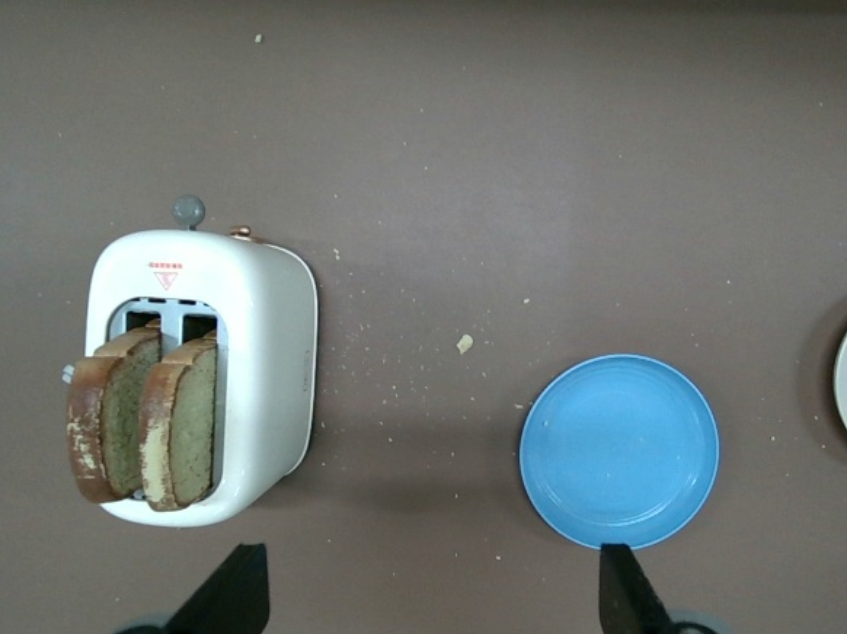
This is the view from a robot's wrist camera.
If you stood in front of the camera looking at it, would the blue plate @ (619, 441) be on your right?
No
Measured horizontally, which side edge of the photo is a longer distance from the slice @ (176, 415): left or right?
Right
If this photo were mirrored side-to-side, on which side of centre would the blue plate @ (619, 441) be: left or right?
Left
